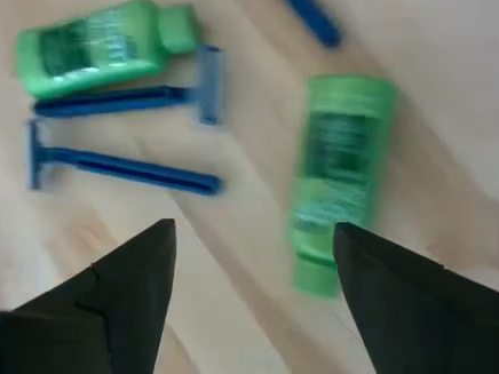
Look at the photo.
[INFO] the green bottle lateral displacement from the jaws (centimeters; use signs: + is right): +5
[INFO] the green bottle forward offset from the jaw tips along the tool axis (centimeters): 7
